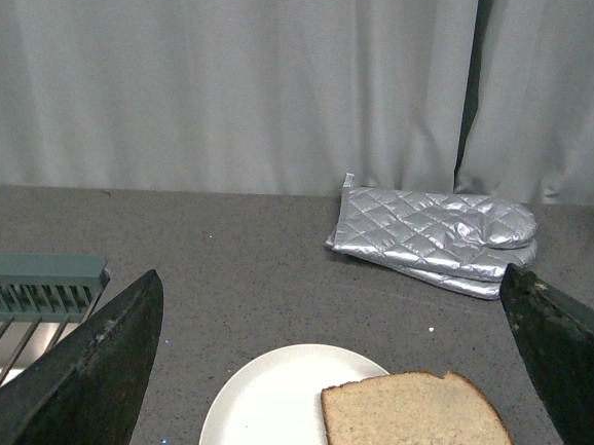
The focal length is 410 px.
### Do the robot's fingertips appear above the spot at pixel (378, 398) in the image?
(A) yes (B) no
A

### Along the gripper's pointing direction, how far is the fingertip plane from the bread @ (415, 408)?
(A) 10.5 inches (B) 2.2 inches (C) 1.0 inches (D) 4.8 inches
D

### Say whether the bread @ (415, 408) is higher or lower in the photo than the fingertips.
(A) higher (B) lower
B

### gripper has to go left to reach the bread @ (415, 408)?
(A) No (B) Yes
A

